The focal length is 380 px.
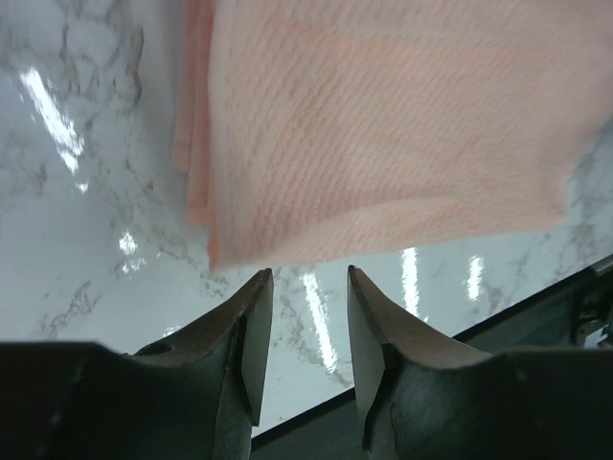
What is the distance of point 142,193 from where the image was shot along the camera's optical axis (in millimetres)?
166

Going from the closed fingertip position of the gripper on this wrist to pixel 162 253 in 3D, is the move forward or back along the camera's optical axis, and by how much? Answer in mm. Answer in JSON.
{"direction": "forward", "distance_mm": 33}

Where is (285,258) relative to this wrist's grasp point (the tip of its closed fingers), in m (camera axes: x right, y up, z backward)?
(-0.010, 0.006, -0.025)

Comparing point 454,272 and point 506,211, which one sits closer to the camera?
point 506,211

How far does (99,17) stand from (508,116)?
0.206m

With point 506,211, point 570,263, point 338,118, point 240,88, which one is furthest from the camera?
point 570,263

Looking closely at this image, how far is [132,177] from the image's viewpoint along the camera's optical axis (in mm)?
162

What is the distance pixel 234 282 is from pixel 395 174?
4.08 inches

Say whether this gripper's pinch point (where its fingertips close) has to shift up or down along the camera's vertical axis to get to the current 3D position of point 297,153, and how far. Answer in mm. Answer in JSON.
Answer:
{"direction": "up", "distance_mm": 52}

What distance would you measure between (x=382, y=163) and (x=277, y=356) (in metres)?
0.140

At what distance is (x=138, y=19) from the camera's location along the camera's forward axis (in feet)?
0.455

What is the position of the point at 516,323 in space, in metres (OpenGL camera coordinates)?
(0.187, -0.084, -0.340)

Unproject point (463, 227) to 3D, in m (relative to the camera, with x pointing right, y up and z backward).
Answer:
(0.099, 0.002, -0.245)

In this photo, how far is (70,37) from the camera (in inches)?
5.25

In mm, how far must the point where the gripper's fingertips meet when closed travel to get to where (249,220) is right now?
35

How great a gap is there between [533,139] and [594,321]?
0.869ft

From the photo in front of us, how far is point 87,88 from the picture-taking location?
142mm

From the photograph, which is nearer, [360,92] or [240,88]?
[240,88]

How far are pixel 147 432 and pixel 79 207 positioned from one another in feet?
0.466

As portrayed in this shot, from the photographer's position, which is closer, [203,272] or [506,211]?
[203,272]

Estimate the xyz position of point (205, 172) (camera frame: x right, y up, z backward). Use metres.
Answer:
(-0.047, 0.026, -0.165)

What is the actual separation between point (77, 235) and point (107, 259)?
0.017 meters

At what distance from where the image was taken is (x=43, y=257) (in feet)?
0.529

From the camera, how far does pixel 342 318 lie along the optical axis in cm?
25.1

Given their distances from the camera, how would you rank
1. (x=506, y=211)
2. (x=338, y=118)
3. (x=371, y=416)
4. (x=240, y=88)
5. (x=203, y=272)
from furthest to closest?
(x=506, y=211) > (x=203, y=272) > (x=338, y=118) > (x=240, y=88) > (x=371, y=416)

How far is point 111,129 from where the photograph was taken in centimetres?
15.1

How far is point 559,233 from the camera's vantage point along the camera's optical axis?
0.310 m
